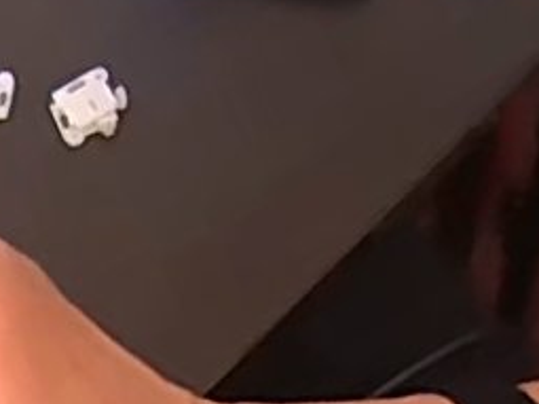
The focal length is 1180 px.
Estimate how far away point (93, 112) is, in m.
0.414
